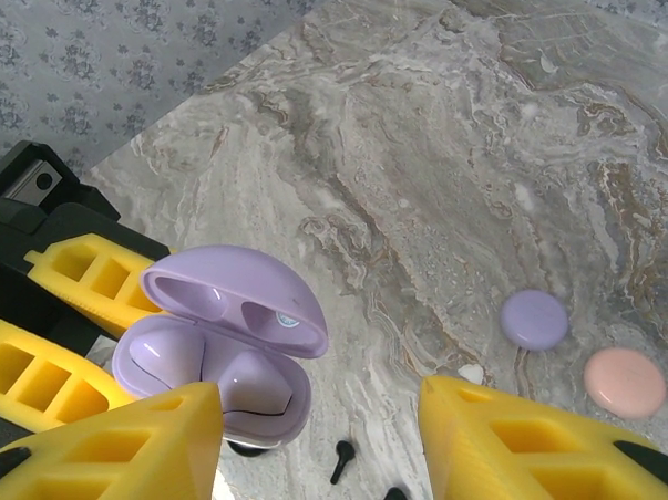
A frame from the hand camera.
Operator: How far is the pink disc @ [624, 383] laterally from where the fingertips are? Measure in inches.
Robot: Right by 8.6 inches.
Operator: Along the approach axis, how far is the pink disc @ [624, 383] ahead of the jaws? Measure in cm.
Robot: About 16.0 centimetres.
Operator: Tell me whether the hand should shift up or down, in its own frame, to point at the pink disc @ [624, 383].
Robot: Down.
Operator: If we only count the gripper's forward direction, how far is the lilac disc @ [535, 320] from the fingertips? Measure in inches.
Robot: About 8.3 inches.
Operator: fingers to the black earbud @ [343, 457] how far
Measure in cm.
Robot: About 28.5 centimetres.
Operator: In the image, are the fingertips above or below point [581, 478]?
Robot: Above.
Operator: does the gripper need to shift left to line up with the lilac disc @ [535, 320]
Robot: No.
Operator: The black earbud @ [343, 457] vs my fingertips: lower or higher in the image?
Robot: Lower.
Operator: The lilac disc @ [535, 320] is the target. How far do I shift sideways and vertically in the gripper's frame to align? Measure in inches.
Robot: Right by 6.9 inches; down by 5.3 inches.
